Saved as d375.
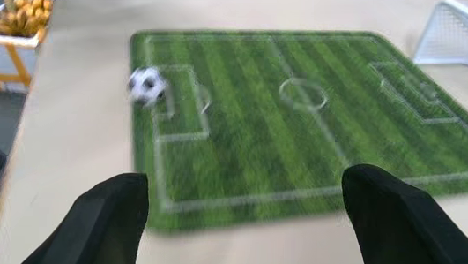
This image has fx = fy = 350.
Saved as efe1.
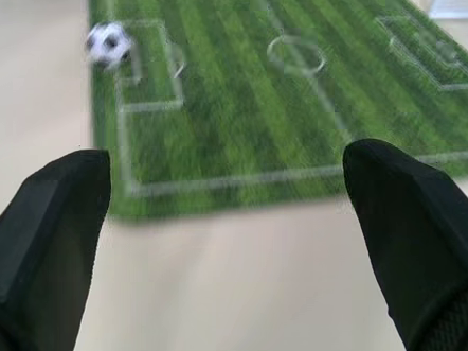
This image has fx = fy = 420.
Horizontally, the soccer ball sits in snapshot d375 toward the left.
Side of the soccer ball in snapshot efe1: left.
